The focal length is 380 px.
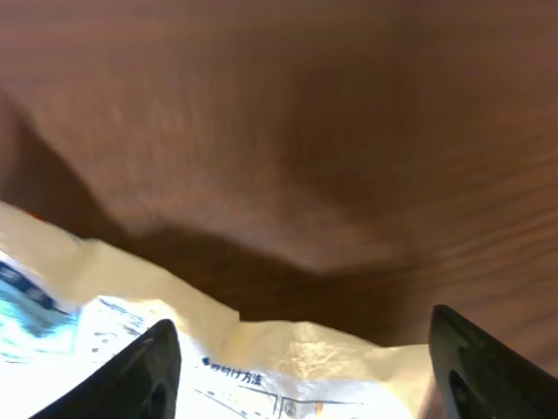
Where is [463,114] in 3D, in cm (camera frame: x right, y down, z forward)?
(9.0, -4.6, 17.9)

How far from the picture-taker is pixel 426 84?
0.180m

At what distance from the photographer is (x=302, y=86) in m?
0.180

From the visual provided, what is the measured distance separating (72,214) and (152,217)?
0.038m

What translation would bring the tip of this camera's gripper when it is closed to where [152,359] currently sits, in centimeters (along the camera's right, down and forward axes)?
(-3.0, -0.3, -1.4)

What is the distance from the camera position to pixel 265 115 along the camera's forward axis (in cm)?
18.0

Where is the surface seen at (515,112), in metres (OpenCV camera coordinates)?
(0.116, -0.048, 0.179)

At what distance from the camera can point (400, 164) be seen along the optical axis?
178 millimetres

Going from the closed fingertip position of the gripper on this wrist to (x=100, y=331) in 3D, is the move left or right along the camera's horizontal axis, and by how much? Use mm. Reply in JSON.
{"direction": "left", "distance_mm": 69}

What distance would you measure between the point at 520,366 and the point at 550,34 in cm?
18.4

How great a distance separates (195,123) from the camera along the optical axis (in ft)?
0.593

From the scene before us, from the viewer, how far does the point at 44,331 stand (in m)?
0.138

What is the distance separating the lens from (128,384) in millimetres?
70

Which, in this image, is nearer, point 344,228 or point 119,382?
point 119,382

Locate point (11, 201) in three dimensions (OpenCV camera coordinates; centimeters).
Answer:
(-12.7, -0.4, 18.2)

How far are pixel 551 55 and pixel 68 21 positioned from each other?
235 mm

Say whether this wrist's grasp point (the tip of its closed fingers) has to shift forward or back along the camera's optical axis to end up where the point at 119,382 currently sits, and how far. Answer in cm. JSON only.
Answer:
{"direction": "back", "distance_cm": 2.8}

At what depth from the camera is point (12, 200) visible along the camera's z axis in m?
0.182

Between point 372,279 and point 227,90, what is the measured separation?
0.373 ft

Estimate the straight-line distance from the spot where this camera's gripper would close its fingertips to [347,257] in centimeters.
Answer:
8.9

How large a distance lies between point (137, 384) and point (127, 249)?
0.381 feet

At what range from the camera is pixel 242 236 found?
18.0 cm

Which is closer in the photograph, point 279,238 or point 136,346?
point 136,346

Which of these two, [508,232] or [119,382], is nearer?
[119,382]

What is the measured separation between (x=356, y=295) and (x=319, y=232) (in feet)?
0.114
